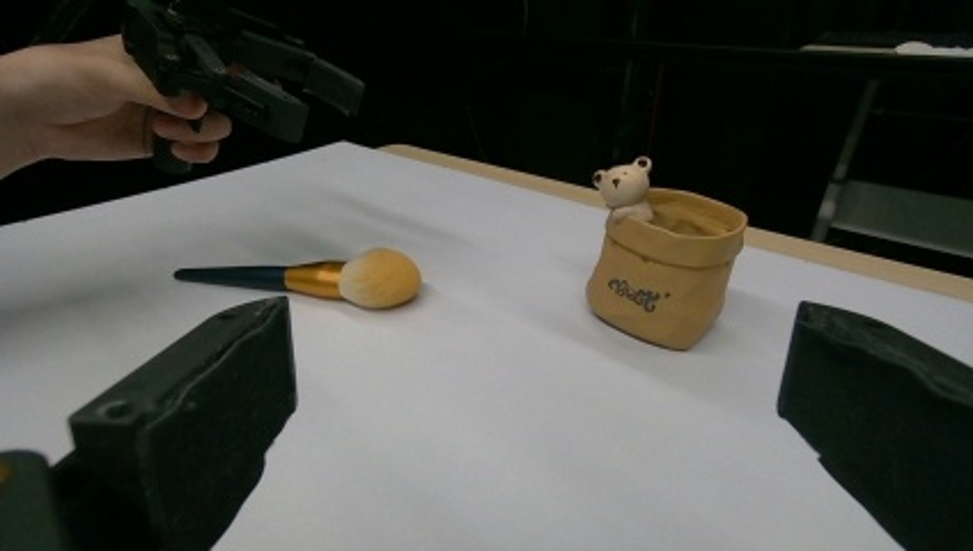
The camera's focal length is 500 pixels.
What would you say the width of the tan bag-shaped pot is? No need to be exact. Reply in plain English.
The breadth of the tan bag-shaped pot is about 7 cm.

How far does the camera sit from the makeup brush? No need to be exact. Reply in plain English.
The makeup brush lies at roughly 33 cm from the camera.

